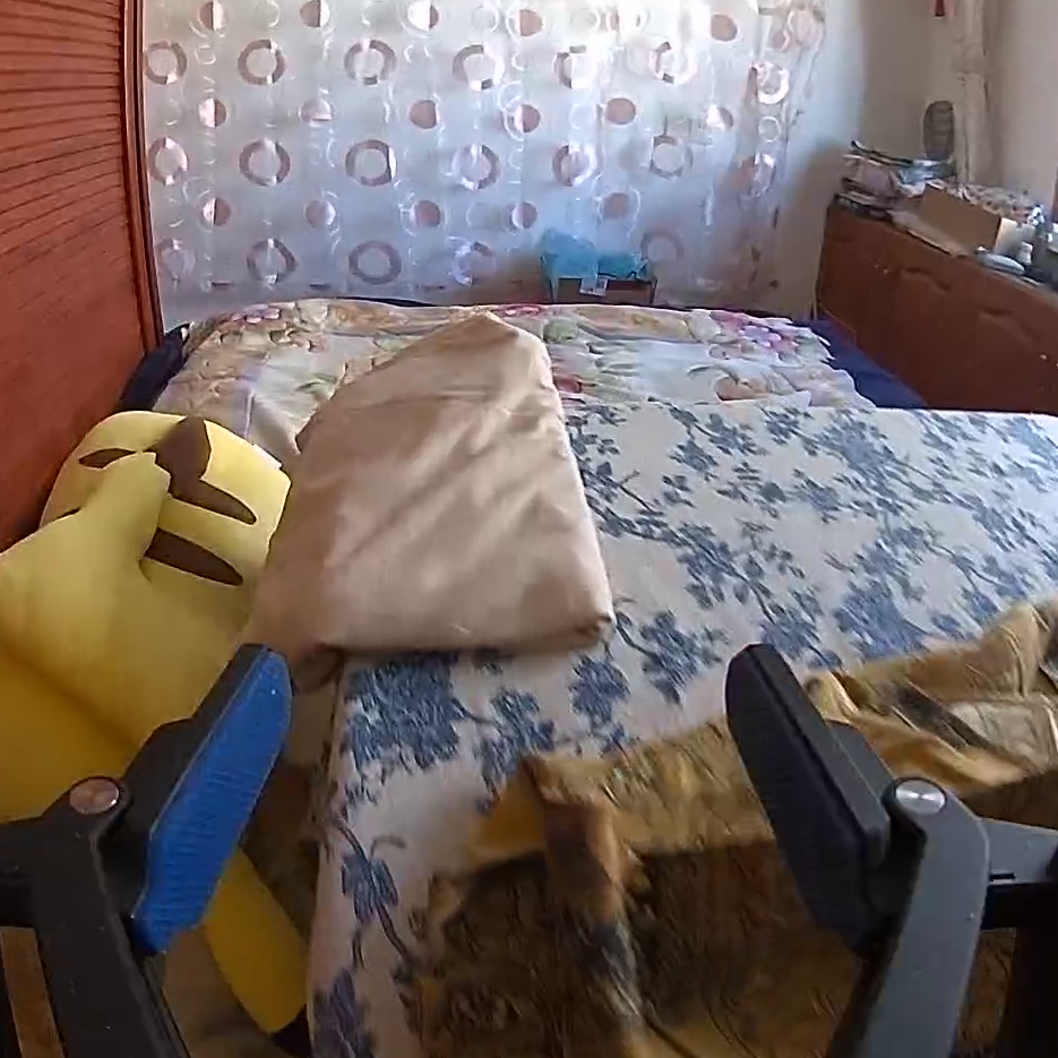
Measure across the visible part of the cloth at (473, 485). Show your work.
Real span ≈ 15.2 cm
Edge pixels: (287, 501), (579, 477)
Span in the image = sqrt((579 - 287)^2 + (501 - 477)^2) = 293 px
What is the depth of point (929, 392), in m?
1.761
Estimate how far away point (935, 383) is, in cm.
173.3
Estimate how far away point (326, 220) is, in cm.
194.8
